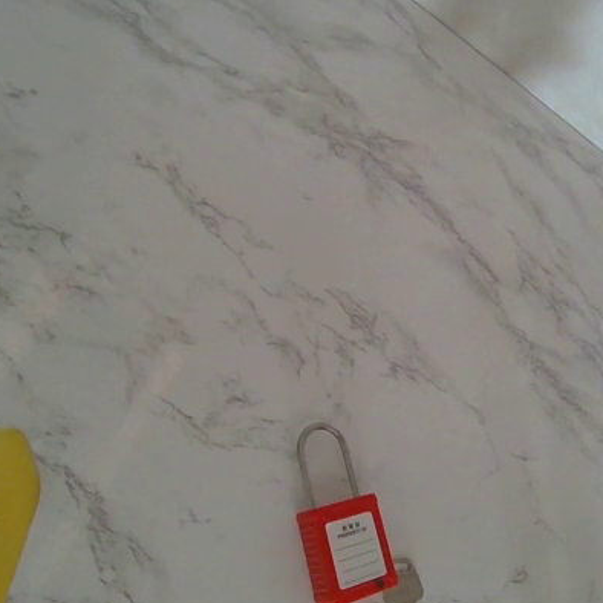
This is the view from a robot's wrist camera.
(1) Is the key at (406, 594)'s pixel x-coordinate less than half the image width?
Solution: no
(2) If x were measured rightward from the left edge, which of the key at (406, 594) and the image centre would have the higher x, the centre or the object?
Solution: the object
